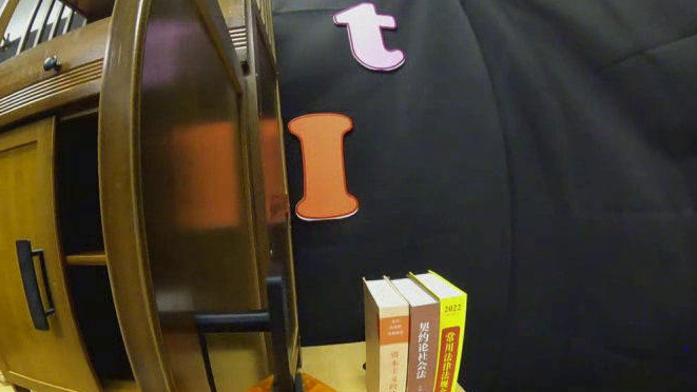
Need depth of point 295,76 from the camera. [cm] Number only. 93.3
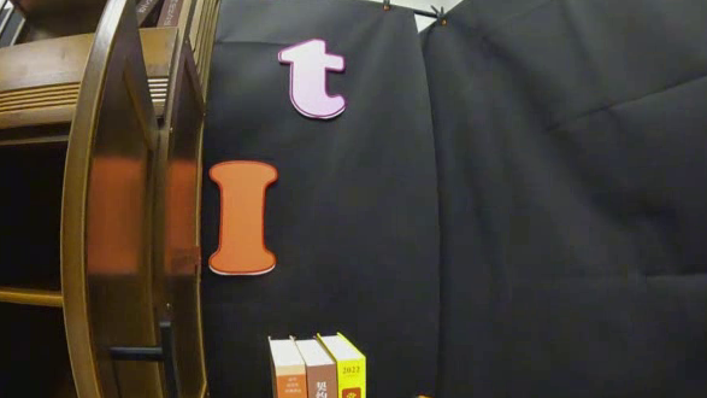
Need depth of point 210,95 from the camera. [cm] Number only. 99.3
